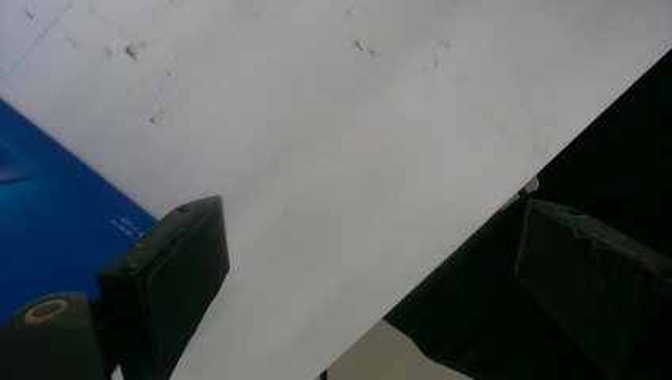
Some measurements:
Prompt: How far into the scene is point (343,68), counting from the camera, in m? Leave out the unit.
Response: 0.232

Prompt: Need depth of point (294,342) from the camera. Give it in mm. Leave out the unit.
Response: 274

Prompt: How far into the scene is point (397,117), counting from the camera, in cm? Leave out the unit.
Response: 24.4

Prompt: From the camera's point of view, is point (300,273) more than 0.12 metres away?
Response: Yes

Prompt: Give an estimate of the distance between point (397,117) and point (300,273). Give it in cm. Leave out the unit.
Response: 13.5

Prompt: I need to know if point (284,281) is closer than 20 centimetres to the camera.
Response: No

